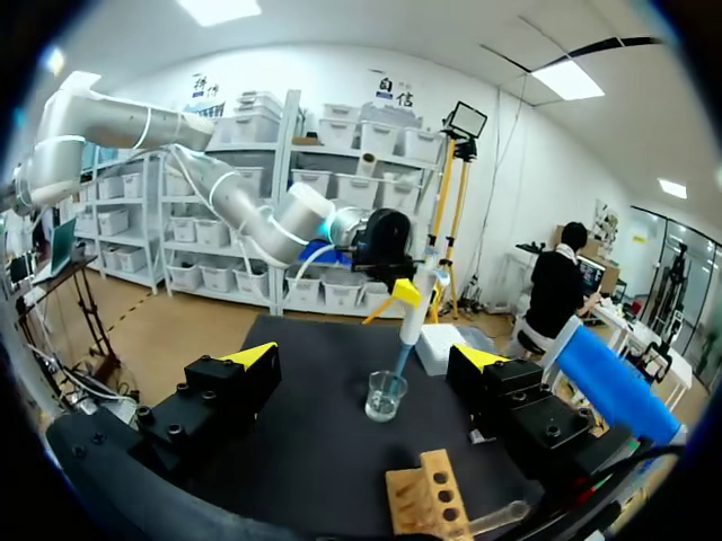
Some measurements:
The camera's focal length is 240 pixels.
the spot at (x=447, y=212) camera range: 223 centimetres
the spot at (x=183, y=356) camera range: 117 centimetres
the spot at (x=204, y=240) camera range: 165 centimetres
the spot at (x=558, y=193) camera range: 232 centimetres
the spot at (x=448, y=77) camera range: 181 centimetres
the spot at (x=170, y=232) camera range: 181 centimetres
